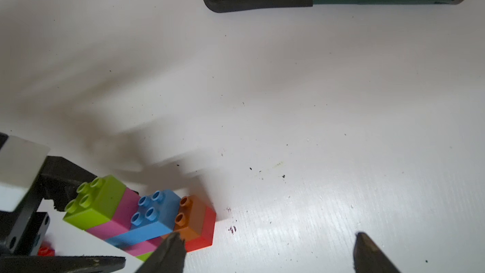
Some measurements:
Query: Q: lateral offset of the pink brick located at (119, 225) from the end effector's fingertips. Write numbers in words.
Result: Left by thirteen centimetres
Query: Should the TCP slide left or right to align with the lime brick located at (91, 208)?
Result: Left
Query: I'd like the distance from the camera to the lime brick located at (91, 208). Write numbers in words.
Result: Nineteen centimetres
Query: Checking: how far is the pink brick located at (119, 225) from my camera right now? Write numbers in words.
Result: Twenty centimetres
